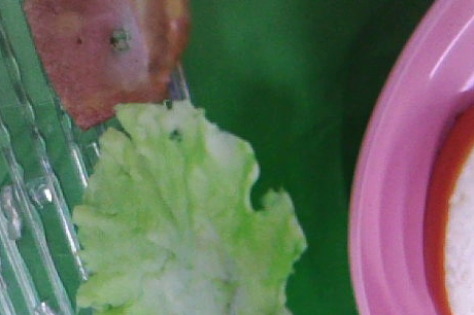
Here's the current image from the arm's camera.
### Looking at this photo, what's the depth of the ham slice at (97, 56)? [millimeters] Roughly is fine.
162

